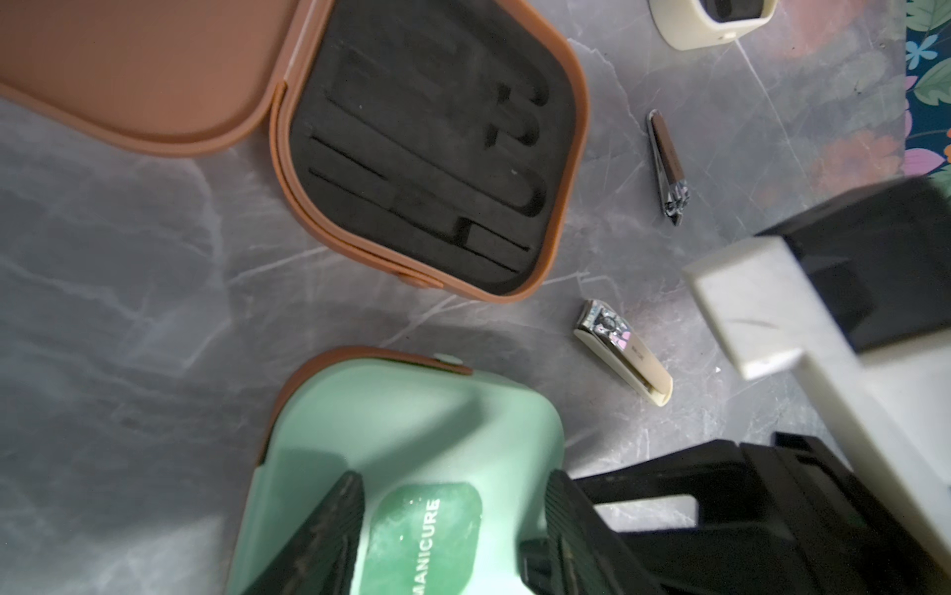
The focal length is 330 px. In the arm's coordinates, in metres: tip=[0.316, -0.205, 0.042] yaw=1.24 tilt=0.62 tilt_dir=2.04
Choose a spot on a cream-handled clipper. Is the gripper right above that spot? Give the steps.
Cream-handled clipper: pixel (602, 329)
Spot straight below the gripper: (450, 475)
Offset right in the image ≈ 0.083 m
Offset up in the image ≈ 0.036 m
Image right, in the arm's axes = (cos(yaw), sin(yaw)) = (cos(1.24), sin(1.24)) = (0.325, 0.946)
Image up, in the arm's axes = (-sin(yaw), cos(yaw)) = (-0.946, 0.325)
Move = offset right × image right + offset up × image up = 0.083 × (0.325, 0.946) + 0.036 × (-0.946, 0.325) = (-0.007, 0.090) m
Target = tip + move = (0.316, -0.205) + (-0.007, 0.090) = (0.309, -0.115) m
Length of the move = √((-0.007)² + 0.090²) = 0.090 m
Lined up (within 0.02 m)? 0.090 ≥ 0.02, so no
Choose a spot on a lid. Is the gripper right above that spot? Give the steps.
Lid: pixel (156, 75)
Spot straight below the gripper: (450, 475)
Offset right in the image ≈ -0.068 m
Offset up in the image ≈ 0.098 m
Image right, in the arm's axes = (cos(yaw), sin(yaw)) = (cos(1.24), sin(1.24)) = (0.325, 0.946)
Image up, in the arm's axes = (-sin(yaw), cos(yaw)) = (-0.946, 0.325)
Move = offset right × image right + offset up × image up = -0.068 × (0.325, 0.946) + 0.098 × (-0.946, 0.325) = (-0.115, -0.032) m
Target = tip + move = (0.316, -0.205) + (-0.115, -0.032) = (0.201, -0.237) m
Length of the move = √((-0.115)² + (-0.032)²) = 0.119 m
Lined up (within 0.02 m)? 0.119 ≥ 0.02, so no
